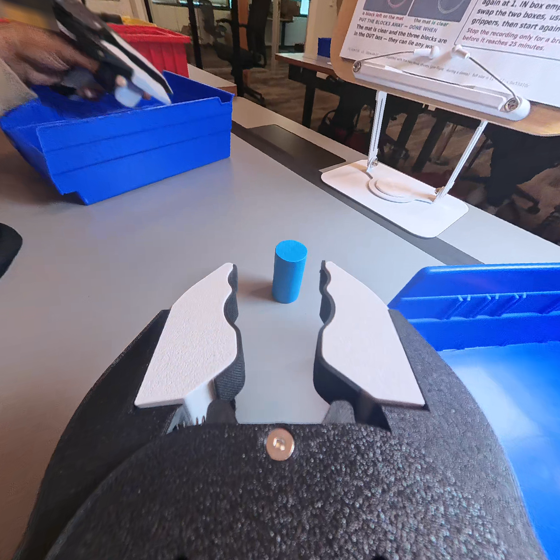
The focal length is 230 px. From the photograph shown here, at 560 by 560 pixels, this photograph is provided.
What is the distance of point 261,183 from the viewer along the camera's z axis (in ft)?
1.353

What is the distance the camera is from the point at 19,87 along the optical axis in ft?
0.979

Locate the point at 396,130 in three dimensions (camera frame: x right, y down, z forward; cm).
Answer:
(104.0, -134.0, 210.2)

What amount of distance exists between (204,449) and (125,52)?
517 mm

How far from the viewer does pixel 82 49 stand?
0.987 feet

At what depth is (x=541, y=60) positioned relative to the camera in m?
0.222

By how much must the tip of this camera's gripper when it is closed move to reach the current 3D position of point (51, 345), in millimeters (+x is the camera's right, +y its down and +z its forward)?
(-196, 65, 58)

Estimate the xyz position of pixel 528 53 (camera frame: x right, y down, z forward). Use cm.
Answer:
(23.9, -21.8, 22.6)

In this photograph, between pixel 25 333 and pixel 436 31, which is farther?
pixel 436 31

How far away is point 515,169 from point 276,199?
1.932 m

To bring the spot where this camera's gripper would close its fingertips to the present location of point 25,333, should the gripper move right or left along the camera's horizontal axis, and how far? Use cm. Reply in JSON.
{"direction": "left", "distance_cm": 22.4}

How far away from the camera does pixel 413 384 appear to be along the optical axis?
0.065 meters

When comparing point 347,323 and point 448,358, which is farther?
point 448,358

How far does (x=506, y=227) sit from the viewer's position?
379 mm

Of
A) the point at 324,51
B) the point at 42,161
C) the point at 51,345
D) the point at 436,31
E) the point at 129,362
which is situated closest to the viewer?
the point at 129,362

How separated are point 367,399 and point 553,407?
0.259 metres

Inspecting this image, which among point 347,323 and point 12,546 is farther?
point 12,546

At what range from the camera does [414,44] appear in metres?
0.281

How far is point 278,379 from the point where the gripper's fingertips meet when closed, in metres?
0.106

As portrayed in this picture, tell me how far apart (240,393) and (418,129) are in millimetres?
3995

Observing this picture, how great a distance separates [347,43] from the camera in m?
0.328

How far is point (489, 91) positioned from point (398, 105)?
170.1 cm

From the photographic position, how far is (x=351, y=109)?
6.504 ft

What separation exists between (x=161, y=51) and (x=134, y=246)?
719mm

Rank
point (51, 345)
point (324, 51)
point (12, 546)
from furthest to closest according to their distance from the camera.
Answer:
point (324, 51) → point (51, 345) → point (12, 546)

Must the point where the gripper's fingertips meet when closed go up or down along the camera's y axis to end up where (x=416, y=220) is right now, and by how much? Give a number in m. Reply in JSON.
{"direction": "up", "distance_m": 0.084}

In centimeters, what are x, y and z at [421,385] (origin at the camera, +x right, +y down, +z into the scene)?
(3.9, 2.9, 6.5)
